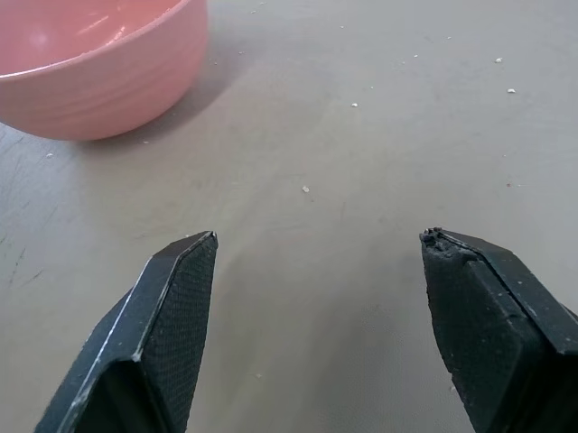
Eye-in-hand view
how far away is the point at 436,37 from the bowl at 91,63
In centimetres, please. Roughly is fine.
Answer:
Approximately 17 centimetres.
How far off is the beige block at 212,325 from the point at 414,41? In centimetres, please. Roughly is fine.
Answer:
I can't see the beige block here.
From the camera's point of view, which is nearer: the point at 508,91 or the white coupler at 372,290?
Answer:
I'd need a view that shows the white coupler, and this one doesn't.
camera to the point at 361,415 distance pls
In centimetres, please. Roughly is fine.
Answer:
9 centimetres or so.
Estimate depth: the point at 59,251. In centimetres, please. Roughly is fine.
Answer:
I'd estimate 14 centimetres.
